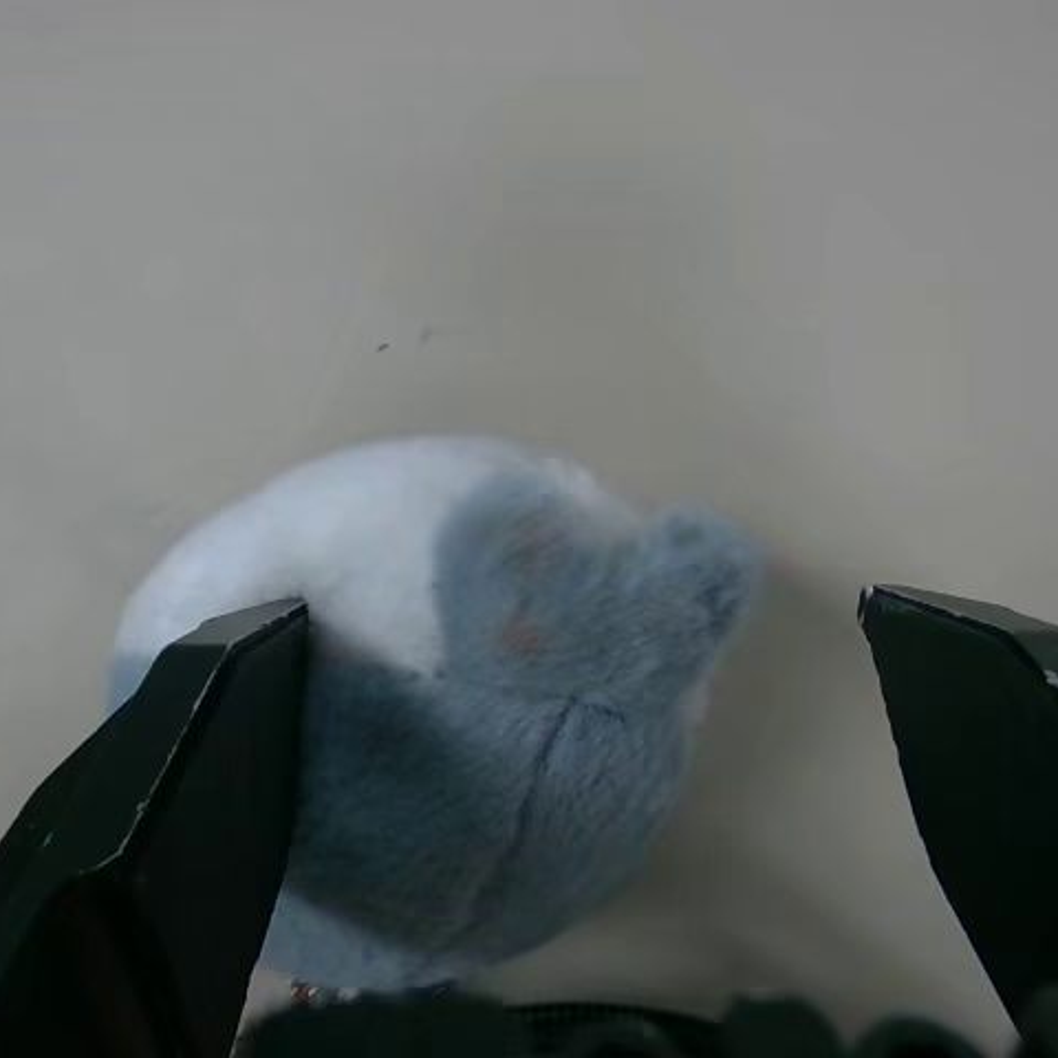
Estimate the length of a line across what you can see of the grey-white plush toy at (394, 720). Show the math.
Physical span ≈ 6.2 cm
Edge pixels: (299, 978), (498, 441)
Span in pixels = sqrt((498 - 299)^2 + (978 - 441)^2) = 573 px
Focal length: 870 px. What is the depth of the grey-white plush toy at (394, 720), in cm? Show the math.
Distance from the camera = focal length * physical span / span in pixels = 870 * 6.2 / 573 = 9.4 cm
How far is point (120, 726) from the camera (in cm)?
6.8
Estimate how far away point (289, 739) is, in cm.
8.6
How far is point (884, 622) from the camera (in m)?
0.092
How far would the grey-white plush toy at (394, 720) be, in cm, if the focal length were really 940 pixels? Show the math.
Distance from the camera = focal length * physical span / span in pixels = 940 * 6.2 / 573 = 10.2 cm
